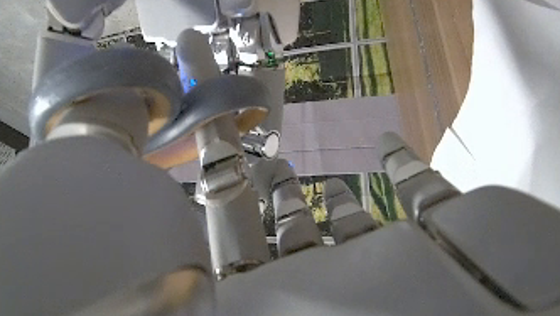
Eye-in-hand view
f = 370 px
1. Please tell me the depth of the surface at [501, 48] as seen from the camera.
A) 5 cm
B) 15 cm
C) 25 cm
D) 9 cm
C)
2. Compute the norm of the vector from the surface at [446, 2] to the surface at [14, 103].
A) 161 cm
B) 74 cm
A)
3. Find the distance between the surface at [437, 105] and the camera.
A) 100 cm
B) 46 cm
B)
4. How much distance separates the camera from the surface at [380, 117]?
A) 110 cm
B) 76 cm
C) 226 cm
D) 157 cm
B)
